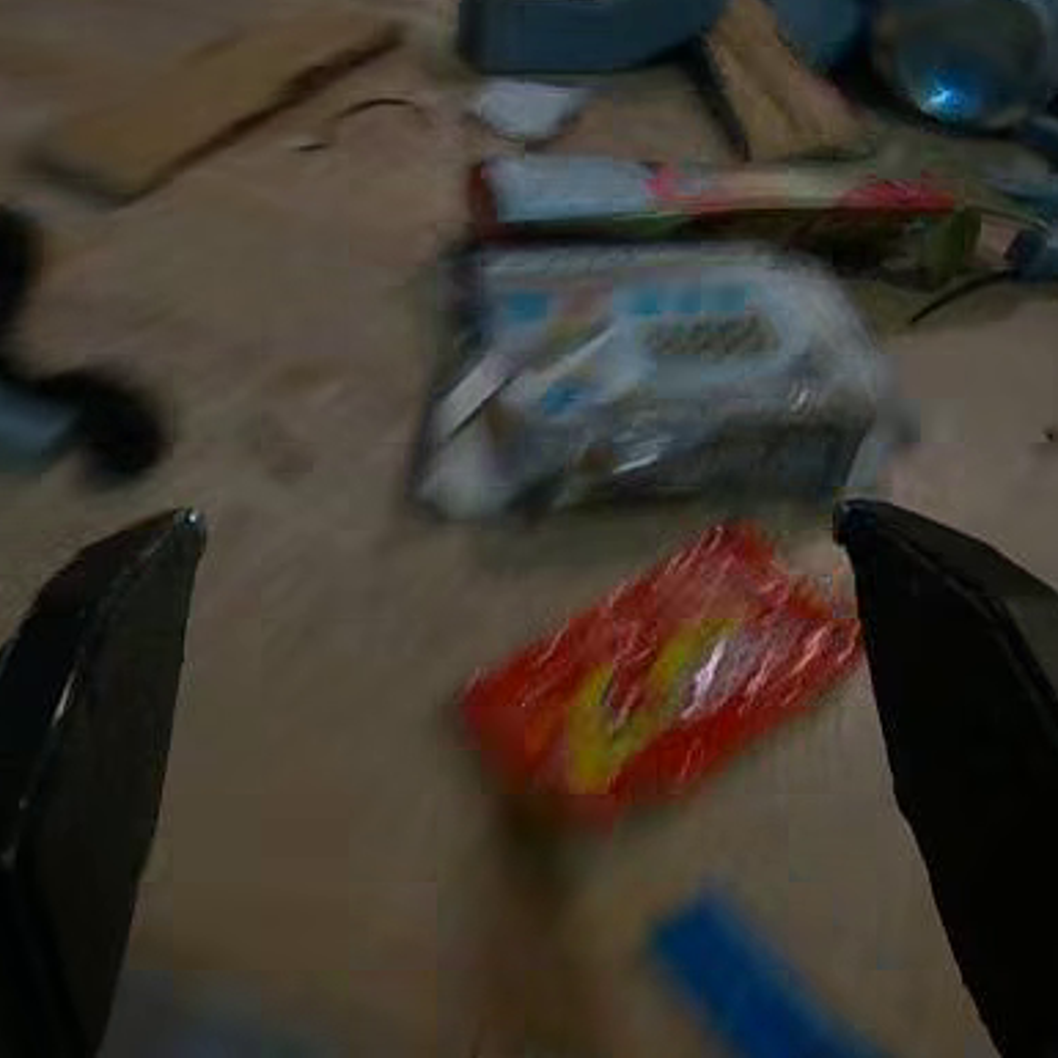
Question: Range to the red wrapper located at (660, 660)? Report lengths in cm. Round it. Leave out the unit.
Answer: 20

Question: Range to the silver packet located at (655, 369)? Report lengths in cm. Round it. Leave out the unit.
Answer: 25

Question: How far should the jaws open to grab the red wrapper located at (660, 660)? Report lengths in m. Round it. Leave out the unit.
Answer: 0.04

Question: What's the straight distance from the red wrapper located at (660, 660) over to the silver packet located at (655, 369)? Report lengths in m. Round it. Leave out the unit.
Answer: 0.07

